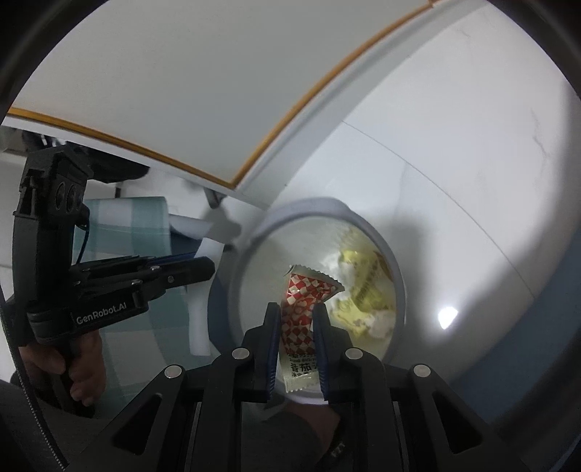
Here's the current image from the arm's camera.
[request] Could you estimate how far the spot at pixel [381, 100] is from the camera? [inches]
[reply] The camera is 15.9 in from the spot at pixel [381, 100].
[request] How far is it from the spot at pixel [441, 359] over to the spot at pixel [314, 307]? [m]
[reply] Approximately 0.327 m.
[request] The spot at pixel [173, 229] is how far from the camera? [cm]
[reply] 41.0 cm.
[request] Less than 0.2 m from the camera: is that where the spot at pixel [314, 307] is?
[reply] Yes
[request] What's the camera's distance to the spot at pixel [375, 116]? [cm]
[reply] The camera is 40.9 cm from the spot at pixel [375, 116].
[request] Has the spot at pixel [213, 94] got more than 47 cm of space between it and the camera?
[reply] No
